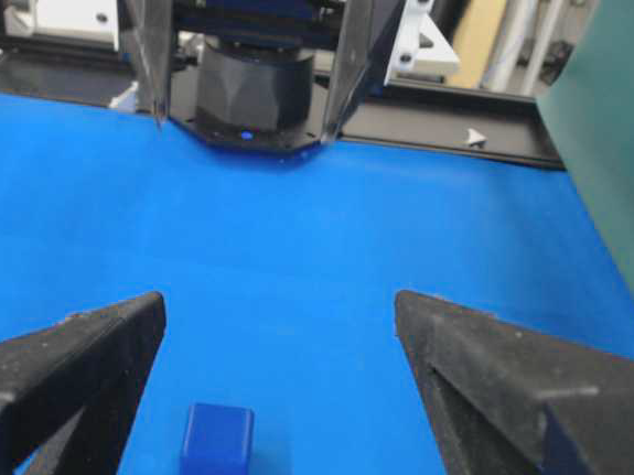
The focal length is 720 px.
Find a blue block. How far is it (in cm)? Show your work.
Position in the image: (214, 460)
Endpoints: (182, 446), (249, 453)
Size in pixels = sqrt((249 - 182)**2 + (453 - 446)**2) = 67 px
True size ~ 3.8 cm
Depth = focal length * true size / size in pixels = 720 * 3.8 / 67 = 40.8 cm
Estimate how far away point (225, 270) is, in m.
0.59
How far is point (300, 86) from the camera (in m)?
0.75
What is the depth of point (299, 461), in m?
0.46
